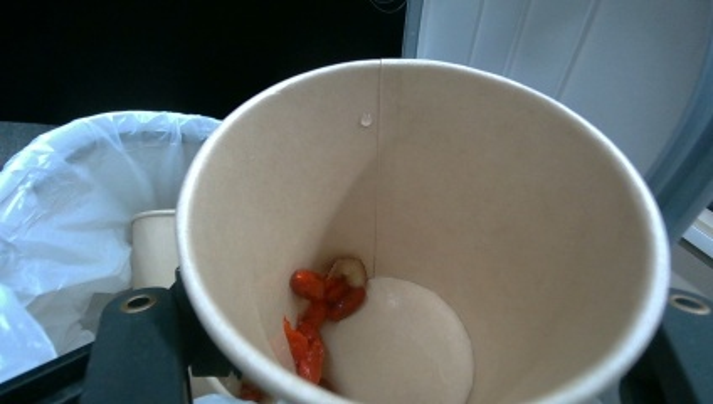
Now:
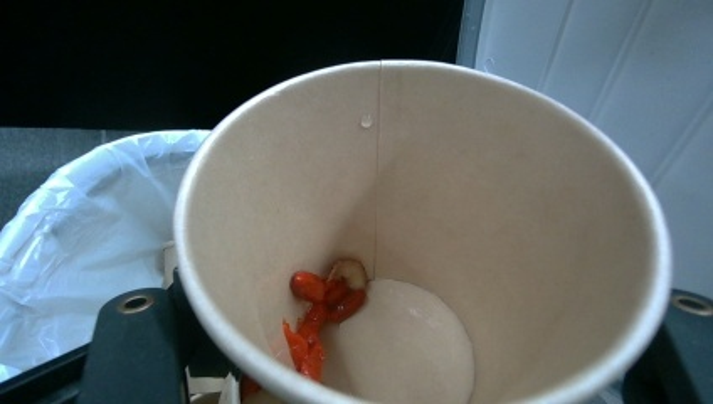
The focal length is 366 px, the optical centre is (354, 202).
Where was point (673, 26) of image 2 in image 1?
[542, 33]
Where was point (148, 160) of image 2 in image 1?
[122, 136]
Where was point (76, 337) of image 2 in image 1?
[54, 280]
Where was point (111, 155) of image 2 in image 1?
[88, 128]
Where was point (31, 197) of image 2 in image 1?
[15, 156]
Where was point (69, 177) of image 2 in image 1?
[50, 143]
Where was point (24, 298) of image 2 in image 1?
[11, 237]
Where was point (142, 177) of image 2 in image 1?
[115, 151]
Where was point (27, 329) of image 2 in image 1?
[12, 265]
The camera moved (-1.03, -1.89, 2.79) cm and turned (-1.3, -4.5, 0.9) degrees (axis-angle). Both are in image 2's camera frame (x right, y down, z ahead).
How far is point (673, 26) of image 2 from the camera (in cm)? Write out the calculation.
Same point in image 1: (542, 33)
Lens distortion: small
With the camera's turn undone = (542, 33) rotated by (1.3, 4.5, -0.9) degrees = (579, 11)
Shift in x = 579 - 673 = -94 px
Pixels from centre = 579 - 354 = 225 px
Depth = (focal length * move right - pixels from centre * move ahead) / shift = (366 * (-1.03) - 225 * 2.79) / (-94) = (-376.98 - 627.75) / (-94) = -1004.73 / (-94) = 10.7 cm
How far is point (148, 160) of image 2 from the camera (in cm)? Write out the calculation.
Same point in image 1: (122, 136)
Lens distortion: small
With the camera's turn undone = (122, 136) rotated by (1.3, 4.5, -0.9) degrees = (159, 134)
Shift in y = 134 - 160 = -26 px
Pixels from centre = 134 - 202 = -68 px
Depth = (focal length * move down - pixels from centre * move ahead) / shift = (366 * (-1.89) - (-68) * 2.79) / (-26) = (-691.74 - (-189.72)) / (-26) = -502.02 / (-26) = 19.3 cm
